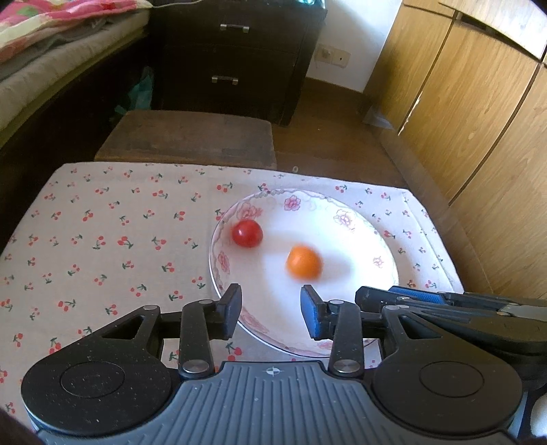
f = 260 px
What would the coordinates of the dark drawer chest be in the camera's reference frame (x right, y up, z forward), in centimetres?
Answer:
(-16.1, 58.6, 69.9)
